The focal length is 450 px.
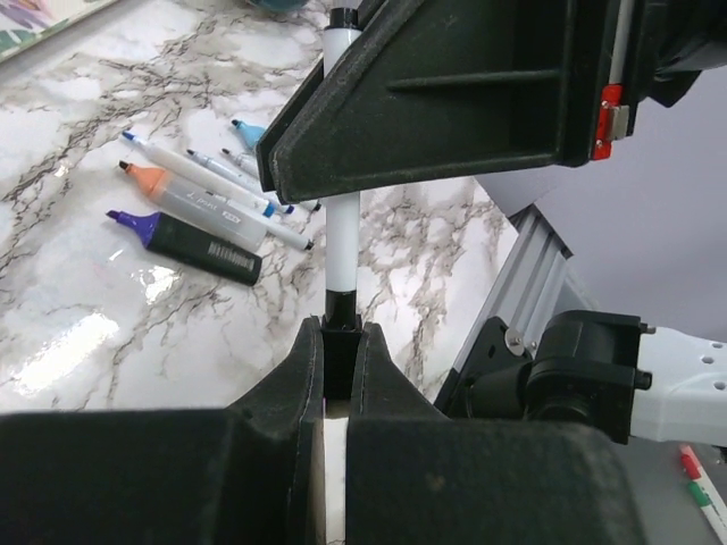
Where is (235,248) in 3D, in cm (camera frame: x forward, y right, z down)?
(30.7, -9.0, -2.1)

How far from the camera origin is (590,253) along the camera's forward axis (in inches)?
23.39

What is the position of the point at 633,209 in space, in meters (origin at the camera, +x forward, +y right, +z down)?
(0.534, 0.323, -0.083)

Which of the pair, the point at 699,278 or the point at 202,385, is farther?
the point at 699,278

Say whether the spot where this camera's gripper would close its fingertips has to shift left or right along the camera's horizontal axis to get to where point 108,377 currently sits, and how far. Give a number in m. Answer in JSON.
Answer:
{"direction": "left", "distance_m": 0.137}

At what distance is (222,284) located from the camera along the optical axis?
0.30 m

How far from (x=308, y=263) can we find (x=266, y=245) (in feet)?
0.12

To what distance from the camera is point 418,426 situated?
1.34 inches

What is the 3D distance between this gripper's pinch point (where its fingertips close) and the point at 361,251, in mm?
246

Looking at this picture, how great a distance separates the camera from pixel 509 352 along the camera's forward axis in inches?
17.77

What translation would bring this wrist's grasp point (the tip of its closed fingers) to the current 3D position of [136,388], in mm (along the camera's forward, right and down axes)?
(101, -124, 44)

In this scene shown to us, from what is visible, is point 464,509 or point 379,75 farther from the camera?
point 379,75

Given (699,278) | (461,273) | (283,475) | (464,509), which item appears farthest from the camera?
(699,278)

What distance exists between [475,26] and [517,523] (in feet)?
0.39

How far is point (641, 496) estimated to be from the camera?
510mm

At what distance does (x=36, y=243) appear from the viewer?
0.809 ft

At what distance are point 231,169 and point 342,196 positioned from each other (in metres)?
0.24

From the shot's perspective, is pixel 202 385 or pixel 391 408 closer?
pixel 391 408

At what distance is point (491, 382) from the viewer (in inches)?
14.68

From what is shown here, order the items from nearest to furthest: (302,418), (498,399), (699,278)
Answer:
(302,418), (498,399), (699,278)

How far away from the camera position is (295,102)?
0.11 metres

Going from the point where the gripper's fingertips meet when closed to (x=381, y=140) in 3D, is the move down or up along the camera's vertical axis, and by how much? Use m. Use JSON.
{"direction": "up", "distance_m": 0.053}

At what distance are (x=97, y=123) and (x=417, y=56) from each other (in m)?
0.27

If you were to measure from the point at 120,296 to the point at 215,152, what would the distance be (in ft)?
0.44

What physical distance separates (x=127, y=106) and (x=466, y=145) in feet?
0.93

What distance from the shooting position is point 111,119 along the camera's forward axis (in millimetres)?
298

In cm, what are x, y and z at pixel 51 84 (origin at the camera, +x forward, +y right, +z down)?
(28.3, -20.2, -12.4)
